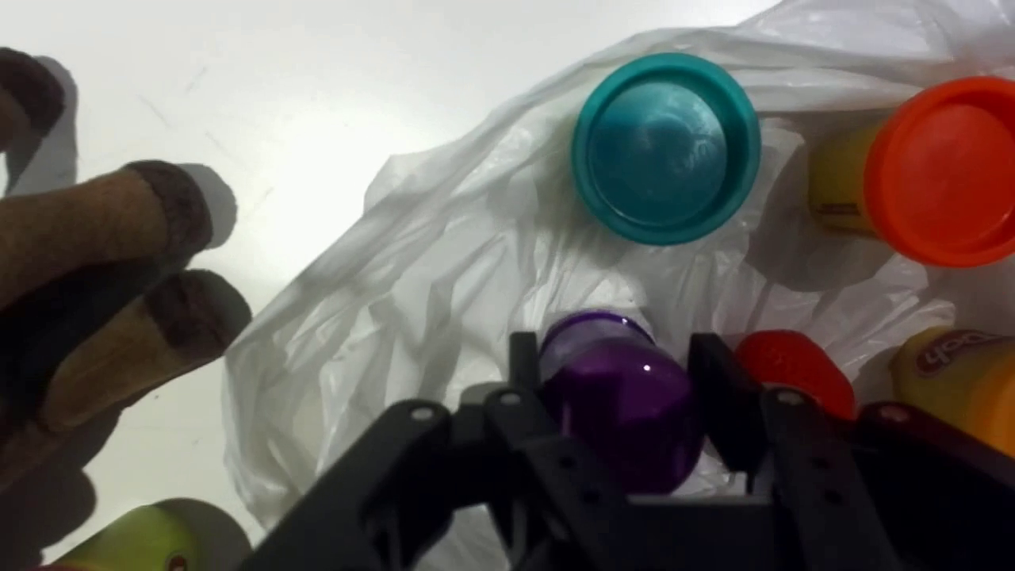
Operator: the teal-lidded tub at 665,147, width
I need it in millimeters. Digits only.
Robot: 51
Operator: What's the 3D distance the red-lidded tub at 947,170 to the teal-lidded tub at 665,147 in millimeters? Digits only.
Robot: 79
